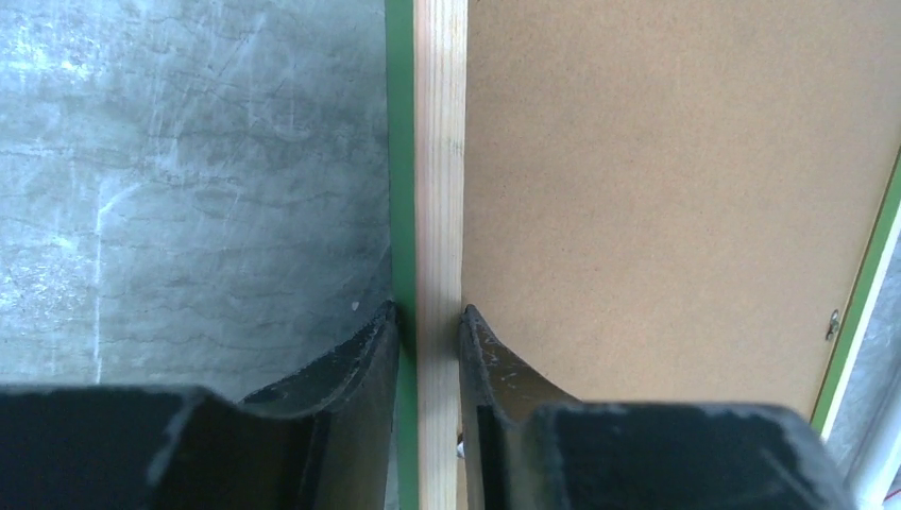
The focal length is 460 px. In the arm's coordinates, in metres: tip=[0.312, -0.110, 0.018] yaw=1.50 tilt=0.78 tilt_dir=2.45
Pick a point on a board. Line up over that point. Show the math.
Board: pixel (659, 191)
Where the gripper would land: (430, 311)
Error right in the picture ≈ 0.103 m
Error up in the picture ≈ 0.033 m
Picture right, in the arm's axes = (cos(yaw), sin(yaw)) = (cos(1.50), sin(1.50)) = (0.071, 0.997)
Picture up, in the arm's axes = (-sin(yaw), cos(yaw)) = (-0.997, 0.071)
Move = error right · picture right + error up · picture up = 0.103 · (0.071, 0.997) + 0.033 · (-0.997, 0.071) = (-0.026, 0.105) m
Target = tip + move = (0.312, -0.110) + (-0.026, 0.105) = (0.286, -0.005) m
Length of the move = √((-0.026)² + 0.105²) = 0.108 m
Lined up before moving (within 0.02 m)? 0.108 ≥ 0.02, so no
